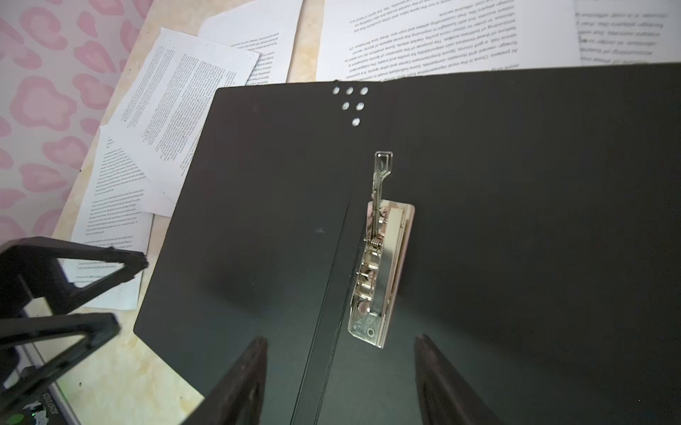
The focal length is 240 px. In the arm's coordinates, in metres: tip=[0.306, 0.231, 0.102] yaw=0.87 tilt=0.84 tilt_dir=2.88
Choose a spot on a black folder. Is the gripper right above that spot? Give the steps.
Black folder: pixel (537, 164)
Going straight down, the gripper lands at: (387, 320)
Gap right in the picture ≈ 0.104 m
Gap up in the picture ≈ 0.093 m
Picture right, in the arm's axes = (cos(yaw), sin(yaw)) = (cos(0.87), sin(0.87)) = (0.645, 0.764)
Picture up, in the arm's axes = (-sin(yaw), cos(yaw)) = (-0.764, 0.645)
Move = gap right × picture right + gap up × picture up = 0.104 × (0.645, 0.764) + 0.093 × (-0.764, 0.645) = (-0.004, 0.139) m
Goal = tip + move = (0.306, 0.231) + (-0.004, 0.139) = (0.302, 0.370) m
Length of the move = √((-0.004)² + 0.139²) = 0.139 m
Lined up (within 0.02 m)? 0.139 ≥ 0.02, so no
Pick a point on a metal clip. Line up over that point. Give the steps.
Metal clip: pixel (391, 217)
Going straight down, the gripper lands at: (387, 320)
Gap right in the picture ≈ 0.008 m
Gap up in the picture ≈ 0.070 m
Picture right, in the arm's axes = (cos(yaw), sin(yaw)) = (cos(0.87), sin(0.87)) = (0.645, 0.764)
Picture up, in the arm's axes = (-sin(yaw), cos(yaw)) = (-0.764, 0.645)
Move = gap right × picture right + gap up × picture up = 0.008 × (0.645, 0.764) + 0.070 × (-0.764, 0.645) = (-0.048, 0.051) m
Goal = tip + move = (0.306, 0.231) + (-0.048, 0.051) = (0.258, 0.282) m
Length of the move = √((-0.048)² + 0.051²) = 0.070 m
Lined up before moving (within 0.02 m)? 0.070 ≥ 0.02, so no
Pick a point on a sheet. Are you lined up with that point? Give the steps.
Sheet: pixel (384, 39)
Going straight down, the gripper lands at: (387, 320)
Gap right in the picture ≈ 0.011 m
Gap up in the picture ≈ 0.237 m
Picture right, in the arm's axes = (cos(yaw), sin(yaw)) = (cos(0.87), sin(0.87)) = (0.645, 0.764)
Picture up, in the arm's axes = (-sin(yaw), cos(yaw)) = (-0.764, 0.645)
Move = gap right × picture right + gap up × picture up = 0.011 × (0.645, 0.764) + 0.237 × (-0.764, 0.645) = (-0.174, 0.161) m
Goal = tip + move = (0.306, 0.231) + (-0.174, 0.161) = (0.132, 0.392) m
Length of the move = √((-0.174)² + 0.161²) = 0.237 m
Lined up (within 0.02 m)? 0.237 ≥ 0.02, so no
